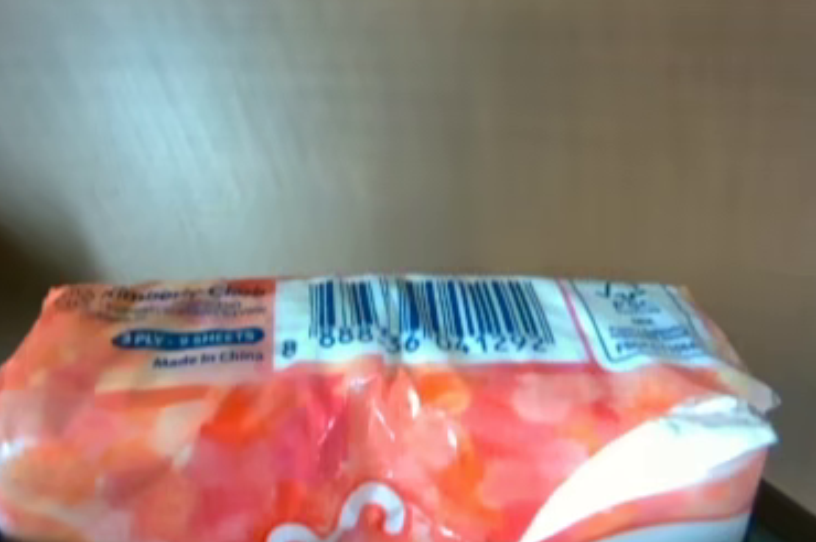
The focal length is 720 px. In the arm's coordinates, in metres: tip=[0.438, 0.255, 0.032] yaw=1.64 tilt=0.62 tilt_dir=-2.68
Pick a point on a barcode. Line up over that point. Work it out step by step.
Barcode: at (422, 316)
Going straight down, the gripper lands at: (368, 430)
Error right in the picture ≈ 0.013 m
Error up in the picture ≈ 0.016 m
Picture right, in the arm's axes = (cos(yaw), sin(yaw)) = (cos(1.64), sin(1.64)) = (-0.069, 0.998)
Picture up, in the arm's axes = (-sin(yaw), cos(yaw)) = (-0.998, -0.069)
Move = error right × picture right + error up × picture up = 0.013 × (-0.069, 0.998) + 0.016 × (-0.998, -0.069) = (-0.017, 0.012) m
Target = tip + move = (0.438, 0.255) + (-0.017, 0.012) = (0.421, 0.267) m
Length of the move = √((-0.017)² + 0.012²) = 0.021 m
Lined up to begin with (within 0.02 m)? 0.021 ≥ 0.02, so no
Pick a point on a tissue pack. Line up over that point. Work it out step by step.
Tissue pack: at (367, 437)
Going straight down, the gripper lands at: (368, 430)
Error right in the picture ≈ 0.010 m
Error up in the picture ≈ 0.007 m
Picture right, in the arm's axes = (cos(yaw), sin(yaw)) = (cos(1.64), sin(1.64)) = (-0.069, 0.998)
Picture up, in the arm's axes = (-sin(yaw), cos(yaw)) = (-0.998, -0.069)
Move = error right × picture right + error up × picture up = 0.010 × (-0.069, 0.998) + 0.007 × (-0.998, -0.069) = (-0.008, 0.009) m
Target = tip + move = (0.438, 0.255) + (-0.008, 0.009) = (0.430, 0.264) m
Length of the move = √((-0.008)² + 0.009²) = 0.012 m
Lined up to begin with (within 0.02 m)? 0.012 < 0.02, so yes
